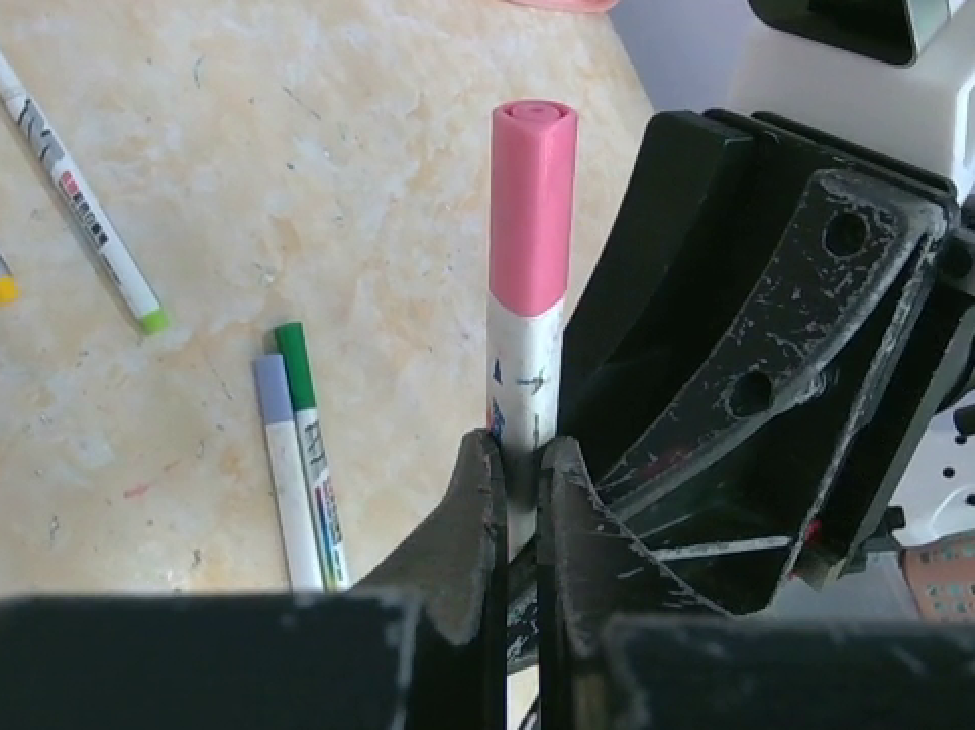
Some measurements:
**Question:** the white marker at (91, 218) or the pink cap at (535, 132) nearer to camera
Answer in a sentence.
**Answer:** From the camera's viewpoint, the closer of the white marker at (91, 218) and the pink cap at (535, 132) is the pink cap.

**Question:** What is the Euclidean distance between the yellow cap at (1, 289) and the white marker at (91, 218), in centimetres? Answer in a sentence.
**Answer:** Between the yellow cap at (1, 289) and the white marker at (91, 218), the distance is 4.4 cm.

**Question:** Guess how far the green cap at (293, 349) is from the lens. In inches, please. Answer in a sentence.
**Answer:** The green cap at (293, 349) has a depth from the camera of 14.0 in.

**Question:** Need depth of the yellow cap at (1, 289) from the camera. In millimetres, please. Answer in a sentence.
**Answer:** The yellow cap at (1, 289) has a depth from the camera of 274 mm.

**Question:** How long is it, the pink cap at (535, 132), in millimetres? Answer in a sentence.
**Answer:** End to end, the pink cap at (535, 132) spans about 32 mm.

